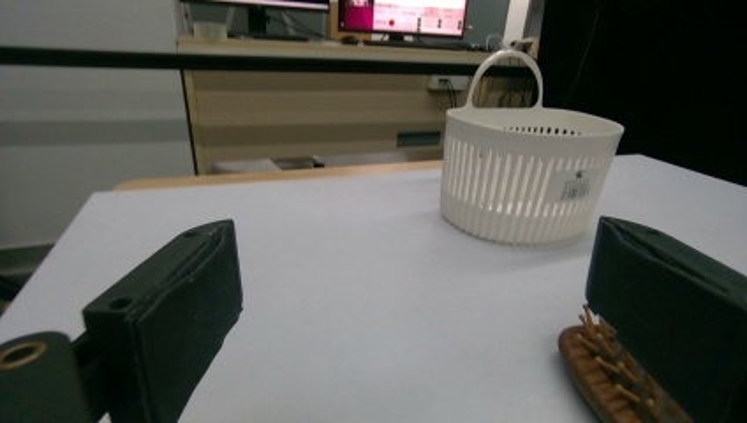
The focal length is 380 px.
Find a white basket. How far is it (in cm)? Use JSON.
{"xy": [527, 155], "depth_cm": 29.7}
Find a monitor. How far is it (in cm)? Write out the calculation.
Location: (397, 18)
Edge pixels: (339, 20), (464, 20)
Size in the image = 464 - 339 = 125 px
Physical size ≈ 60.9 cm
Distance = focal length × physical size / size in the image = 380 × 60.9 / 125 = 185.1 cm
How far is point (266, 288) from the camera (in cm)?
26.4
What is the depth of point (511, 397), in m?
0.193
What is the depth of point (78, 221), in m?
0.335
